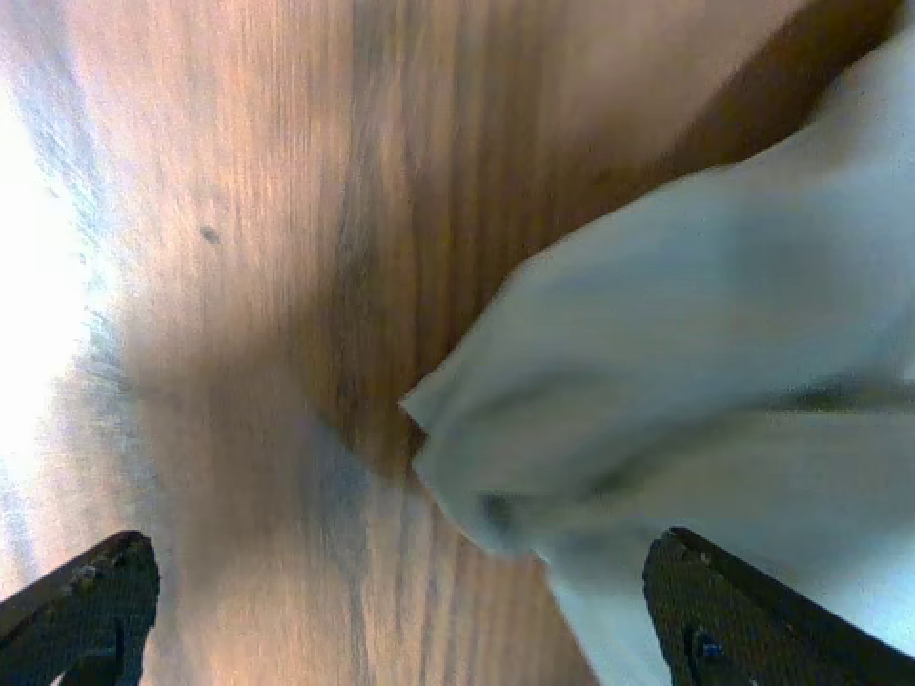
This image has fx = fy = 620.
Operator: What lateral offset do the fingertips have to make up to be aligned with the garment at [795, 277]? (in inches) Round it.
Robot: 3 to the right
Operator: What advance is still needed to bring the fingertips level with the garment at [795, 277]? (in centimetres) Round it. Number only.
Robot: 5
